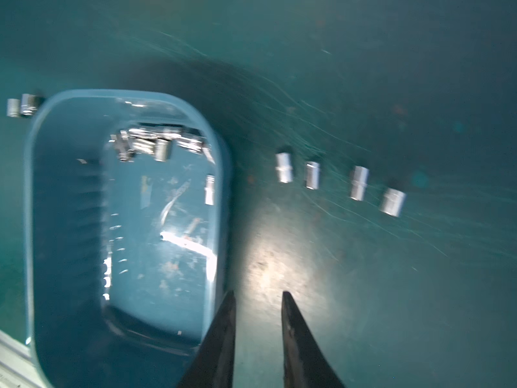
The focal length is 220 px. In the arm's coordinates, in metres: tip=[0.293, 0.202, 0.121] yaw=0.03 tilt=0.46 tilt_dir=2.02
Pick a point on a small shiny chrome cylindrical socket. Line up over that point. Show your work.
Small shiny chrome cylindrical socket: pixel (360, 175)
Spot straight below the gripper: (276, 241)
Offset right in the image ~ 0.069 m
Offset up in the image ~ 0.057 m
Image right, in the arm's axes = (cos(yaw), sin(yaw)) = (cos(0.03), sin(0.03)) = (1.000, 0.030)
Image up, in the arm's axes = (-sin(yaw), cos(yaw)) = (-0.030, 1.000)
Move = offset right * image right + offset up * image up = 0.069 * (1.000, 0.030) + 0.057 * (-0.030, 1.000) = (0.067, 0.059) m
Target = tip + move = (0.293, 0.202) + (0.067, 0.059) = (0.360, 0.261) m
Distance to move = sqrt(0.067**2 + 0.059**2) = 0.089 m
Lined up to begin with (within 0.02 m)? 0.089 >= 0.02, so no
